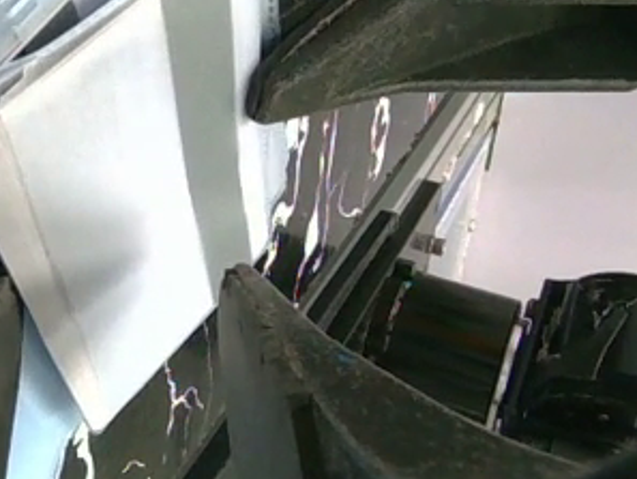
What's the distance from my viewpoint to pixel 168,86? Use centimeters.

14cm or so.

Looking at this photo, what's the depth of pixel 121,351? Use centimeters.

The camera is 16cm from pixel 121,351.

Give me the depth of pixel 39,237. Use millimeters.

Depth: 128mm.

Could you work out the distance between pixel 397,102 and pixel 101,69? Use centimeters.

Roughly 29cm.

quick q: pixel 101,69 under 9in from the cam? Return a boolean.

True

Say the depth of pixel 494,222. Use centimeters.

75cm, roughly.

